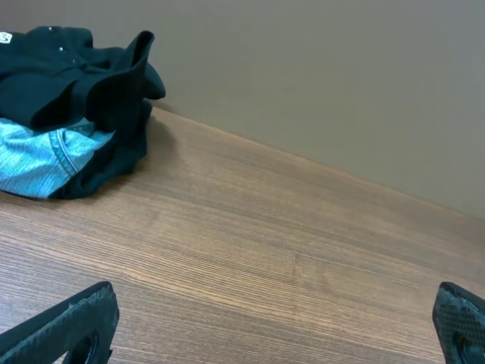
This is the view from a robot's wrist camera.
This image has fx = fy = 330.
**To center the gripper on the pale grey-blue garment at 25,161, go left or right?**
Left, no doubt.

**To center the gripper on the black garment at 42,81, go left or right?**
Left, no doubt.

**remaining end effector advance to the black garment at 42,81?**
0.269 metres or so.

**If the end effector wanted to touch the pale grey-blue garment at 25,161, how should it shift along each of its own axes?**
It's 0.232 metres to the left, 0.041 metres down and 0.205 metres forward in the gripper's frame.

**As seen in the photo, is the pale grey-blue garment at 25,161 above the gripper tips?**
Yep.

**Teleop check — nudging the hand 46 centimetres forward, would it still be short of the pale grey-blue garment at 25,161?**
nope

